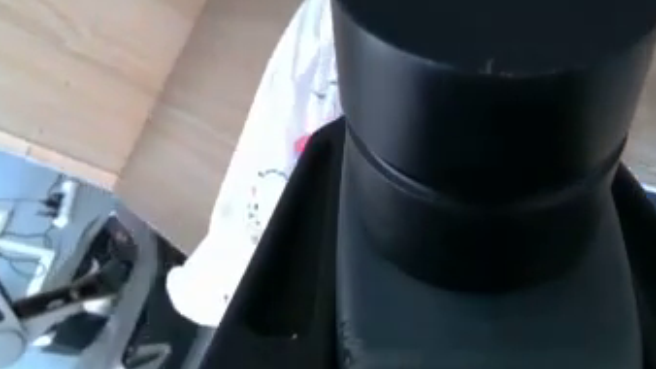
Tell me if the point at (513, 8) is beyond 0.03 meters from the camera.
Yes.
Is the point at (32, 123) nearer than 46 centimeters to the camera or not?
No.
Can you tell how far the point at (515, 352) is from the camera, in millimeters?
76 millimeters.
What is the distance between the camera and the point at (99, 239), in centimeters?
189.2 centimeters.
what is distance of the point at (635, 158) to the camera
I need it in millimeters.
387 millimeters.
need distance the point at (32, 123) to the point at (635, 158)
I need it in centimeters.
69.4 centimeters.
